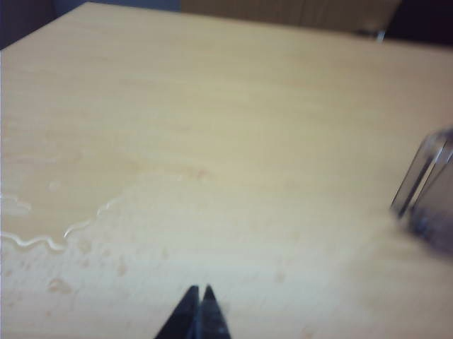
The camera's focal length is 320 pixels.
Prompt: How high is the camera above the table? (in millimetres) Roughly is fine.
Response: 216 mm

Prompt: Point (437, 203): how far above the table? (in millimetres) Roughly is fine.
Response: 42 mm

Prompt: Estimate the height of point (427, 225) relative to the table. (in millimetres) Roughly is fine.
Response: 18 mm

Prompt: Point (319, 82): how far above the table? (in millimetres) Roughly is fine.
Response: 0 mm

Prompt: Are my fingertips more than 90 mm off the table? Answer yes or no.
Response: yes

